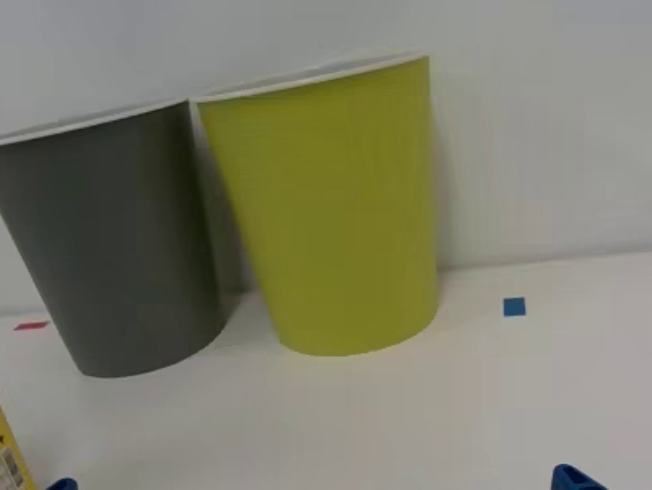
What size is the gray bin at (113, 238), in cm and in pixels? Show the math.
True size ≈ 23.8 cm
Edge pixels: (78, 120), (159, 369)
Size in the image = sqrt((159 - 78)^2 + (369 - 120)^2) = 262 px
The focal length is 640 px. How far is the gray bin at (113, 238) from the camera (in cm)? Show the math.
Distance = focal length * true size / size in the image = 640 * 23.8 / 262 = 58.1 cm
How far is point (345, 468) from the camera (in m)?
0.417
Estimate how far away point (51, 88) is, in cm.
68.9
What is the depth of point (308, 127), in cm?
47.1
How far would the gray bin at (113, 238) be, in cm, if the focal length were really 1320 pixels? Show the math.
Distance = focal length * true size / size in the image = 1320 * 23.8 / 262 = 119.9 cm
